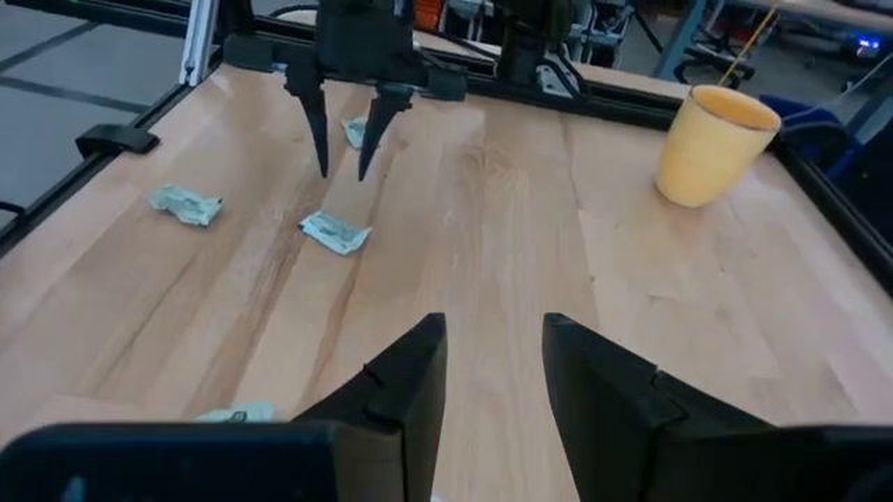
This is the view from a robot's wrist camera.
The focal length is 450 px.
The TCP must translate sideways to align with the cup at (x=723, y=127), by 0.239 m right.
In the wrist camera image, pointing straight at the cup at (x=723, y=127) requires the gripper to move up.
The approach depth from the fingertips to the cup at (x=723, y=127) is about 0.329 m.
